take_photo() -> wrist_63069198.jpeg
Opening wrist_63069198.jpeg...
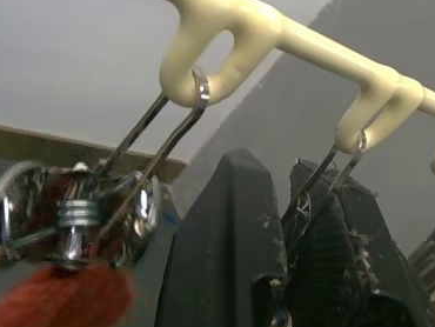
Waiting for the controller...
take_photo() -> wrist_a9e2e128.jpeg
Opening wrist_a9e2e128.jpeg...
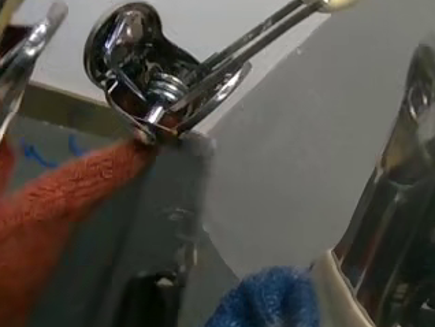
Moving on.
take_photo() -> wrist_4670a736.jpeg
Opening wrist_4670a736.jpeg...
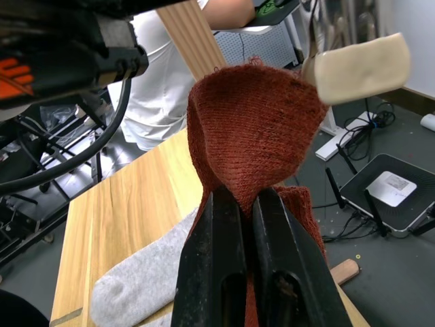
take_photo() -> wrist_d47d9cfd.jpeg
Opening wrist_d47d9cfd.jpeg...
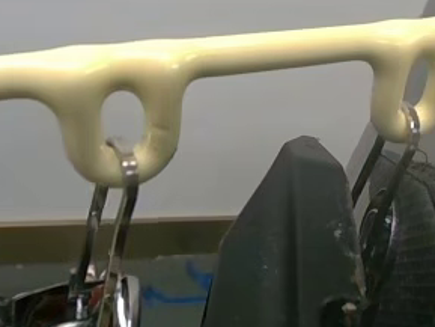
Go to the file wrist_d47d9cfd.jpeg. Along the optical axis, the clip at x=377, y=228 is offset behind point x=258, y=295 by 2.1cm.
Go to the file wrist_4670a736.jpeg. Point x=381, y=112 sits 112.7cm from the camera.
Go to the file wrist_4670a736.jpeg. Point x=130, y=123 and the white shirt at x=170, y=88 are 18.8cm apart.
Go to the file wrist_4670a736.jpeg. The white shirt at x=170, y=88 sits 84.5cm from the camera.
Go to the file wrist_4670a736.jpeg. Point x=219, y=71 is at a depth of 8.2cm.
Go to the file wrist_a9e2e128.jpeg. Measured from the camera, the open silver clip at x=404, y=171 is 8.1cm away.
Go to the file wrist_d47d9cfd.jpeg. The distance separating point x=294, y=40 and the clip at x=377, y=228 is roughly 3.0cm.
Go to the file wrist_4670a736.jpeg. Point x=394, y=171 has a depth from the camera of 89.4cm.
